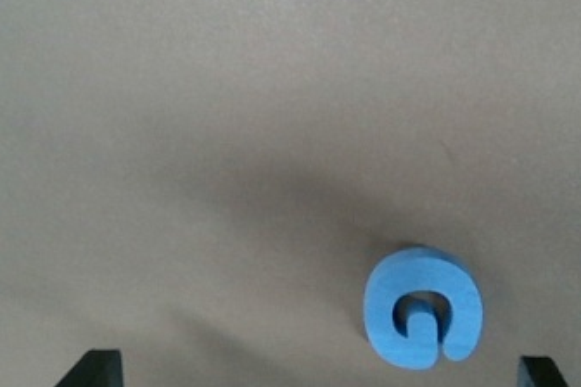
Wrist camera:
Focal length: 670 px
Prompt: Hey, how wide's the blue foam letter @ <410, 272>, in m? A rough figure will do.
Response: roughly 0.03 meters

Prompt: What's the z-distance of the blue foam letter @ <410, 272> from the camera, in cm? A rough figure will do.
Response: Looks like 18 centimeters.

